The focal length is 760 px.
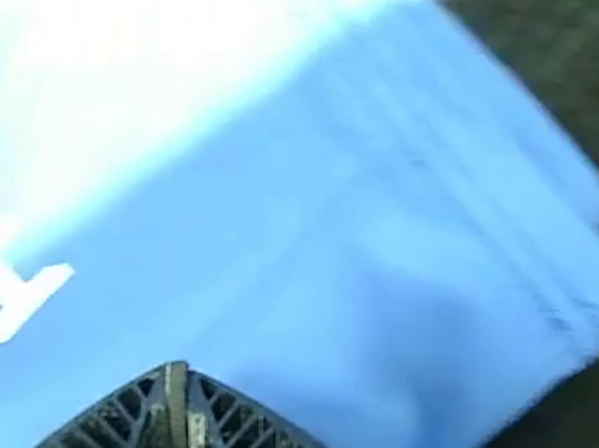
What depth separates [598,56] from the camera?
6.66 inches

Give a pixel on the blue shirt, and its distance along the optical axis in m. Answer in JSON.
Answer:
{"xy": [237, 193], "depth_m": 0.168}

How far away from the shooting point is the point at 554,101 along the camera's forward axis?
170mm

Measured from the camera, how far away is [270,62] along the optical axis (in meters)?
0.16

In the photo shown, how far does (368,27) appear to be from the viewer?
165 millimetres

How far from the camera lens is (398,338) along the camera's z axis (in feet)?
0.56

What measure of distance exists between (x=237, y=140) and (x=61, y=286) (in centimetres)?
5.1

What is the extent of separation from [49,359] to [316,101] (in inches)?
3.21

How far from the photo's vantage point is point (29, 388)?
16.4 cm

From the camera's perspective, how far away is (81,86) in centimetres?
16.3

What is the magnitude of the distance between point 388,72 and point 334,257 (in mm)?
41

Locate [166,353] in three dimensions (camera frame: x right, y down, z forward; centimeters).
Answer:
(-2.9, 2.8, 16.4)

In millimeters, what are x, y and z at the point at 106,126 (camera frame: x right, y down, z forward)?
(-42, -21, 164)

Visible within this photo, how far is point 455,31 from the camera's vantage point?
16.7 cm

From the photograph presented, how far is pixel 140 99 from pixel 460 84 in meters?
0.07
